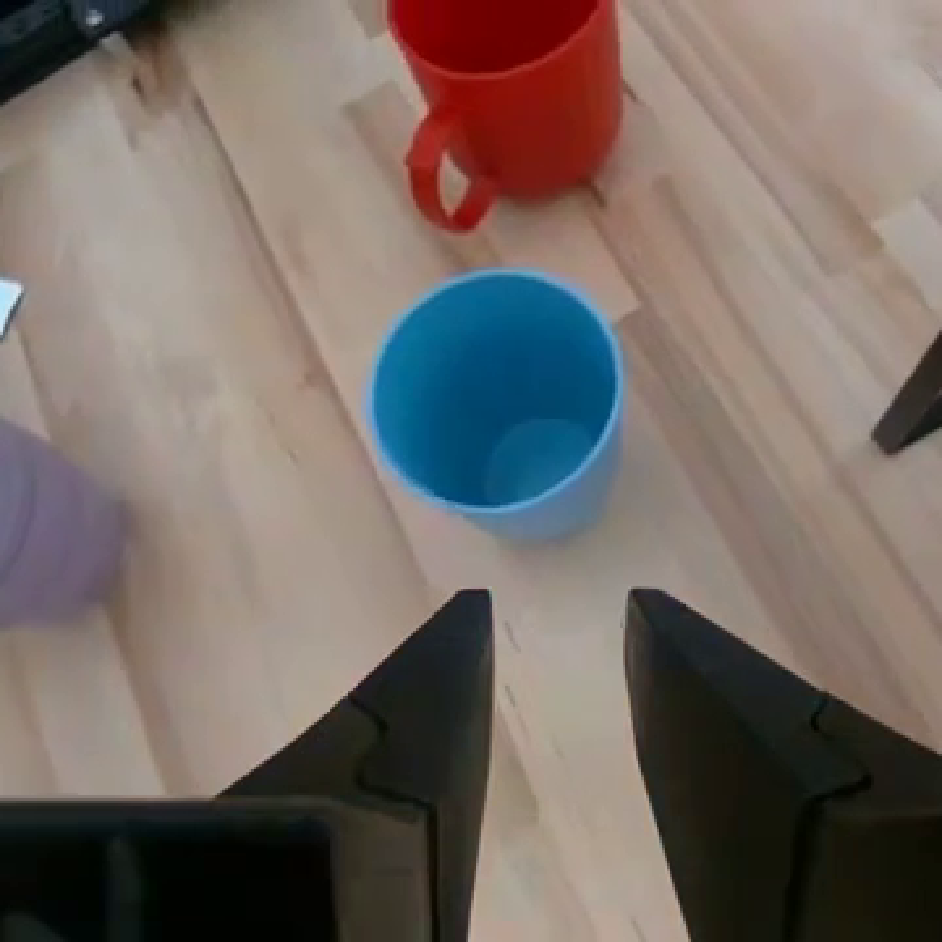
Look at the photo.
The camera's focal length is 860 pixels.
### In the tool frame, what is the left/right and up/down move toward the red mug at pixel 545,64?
It's 0.3 in right and 3.4 in up.

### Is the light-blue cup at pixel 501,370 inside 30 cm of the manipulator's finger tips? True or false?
True.

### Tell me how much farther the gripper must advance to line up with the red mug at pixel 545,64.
9.4 in or so.

